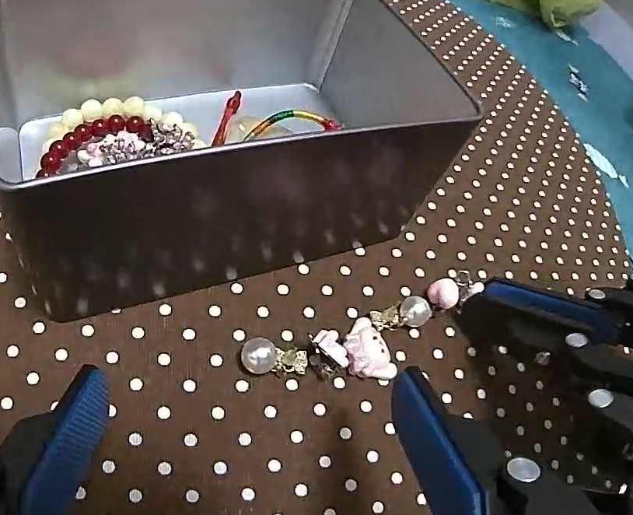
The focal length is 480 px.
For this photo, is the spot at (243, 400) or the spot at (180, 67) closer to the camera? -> Pretty sure it's the spot at (243, 400).
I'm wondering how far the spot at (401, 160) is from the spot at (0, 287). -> Roughly 5.4 in.
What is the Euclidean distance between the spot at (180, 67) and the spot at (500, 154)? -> roughly 7.0 in
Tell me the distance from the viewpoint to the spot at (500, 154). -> 10.0 in from the camera.
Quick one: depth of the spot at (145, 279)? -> Maybe 5.3 in.
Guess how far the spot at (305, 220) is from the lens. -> It's roughly 5.8 in from the lens.
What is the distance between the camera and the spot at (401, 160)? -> Depth: 5.6 in.
